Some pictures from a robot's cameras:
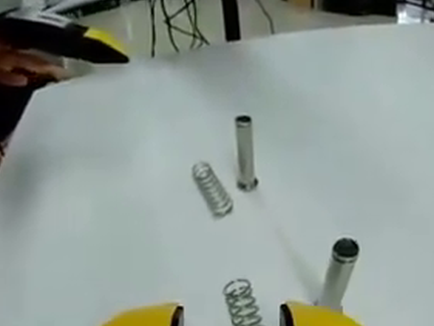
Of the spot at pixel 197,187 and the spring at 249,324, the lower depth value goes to the spring at 249,324.
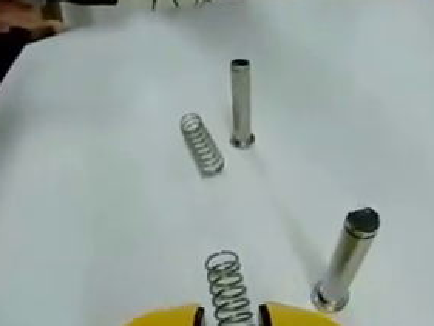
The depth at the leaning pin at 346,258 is 4.1in.
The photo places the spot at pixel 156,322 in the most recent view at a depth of 3.6in.
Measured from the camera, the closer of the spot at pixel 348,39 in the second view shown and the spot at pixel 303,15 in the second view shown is the spot at pixel 348,39 in the second view shown.
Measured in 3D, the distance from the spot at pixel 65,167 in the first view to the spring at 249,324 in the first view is 9.4in.
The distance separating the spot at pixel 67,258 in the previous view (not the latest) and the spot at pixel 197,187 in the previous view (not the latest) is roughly 4.5in.
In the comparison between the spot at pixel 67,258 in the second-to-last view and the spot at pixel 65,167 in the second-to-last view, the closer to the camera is the spot at pixel 67,258 in the second-to-last view.
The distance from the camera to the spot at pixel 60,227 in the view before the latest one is 9.3in.
